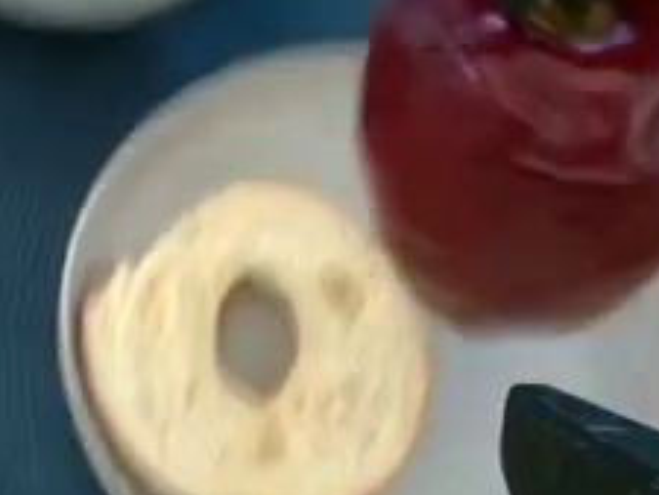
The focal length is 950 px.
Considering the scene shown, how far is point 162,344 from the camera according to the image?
281 millimetres

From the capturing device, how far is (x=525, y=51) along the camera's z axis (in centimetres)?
17.6

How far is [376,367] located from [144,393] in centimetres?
7.0

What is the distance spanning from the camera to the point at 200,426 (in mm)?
273

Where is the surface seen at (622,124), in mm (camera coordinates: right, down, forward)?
(48, -21, 177)

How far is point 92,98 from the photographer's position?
1.085ft

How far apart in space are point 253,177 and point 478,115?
6.10 inches

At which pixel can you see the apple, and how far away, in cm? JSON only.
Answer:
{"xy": [566, 124], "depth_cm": 17.7}

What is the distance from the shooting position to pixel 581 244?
18.6cm

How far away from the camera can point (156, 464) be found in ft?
0.865

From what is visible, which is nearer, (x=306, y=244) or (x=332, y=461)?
(x=332, y=461)

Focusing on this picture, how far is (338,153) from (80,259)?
99mm

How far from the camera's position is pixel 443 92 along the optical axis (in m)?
0.180

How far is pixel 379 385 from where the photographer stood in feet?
0.955

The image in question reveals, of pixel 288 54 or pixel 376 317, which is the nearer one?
pixel 376 317

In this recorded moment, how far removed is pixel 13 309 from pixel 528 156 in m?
0.178

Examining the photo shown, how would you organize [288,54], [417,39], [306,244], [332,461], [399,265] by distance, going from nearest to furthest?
[417,39] < [399,265] < [332,461] < [306,244] < [288,54]

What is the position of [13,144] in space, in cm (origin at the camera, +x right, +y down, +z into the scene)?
(-10.9, -3.6, 31.5)
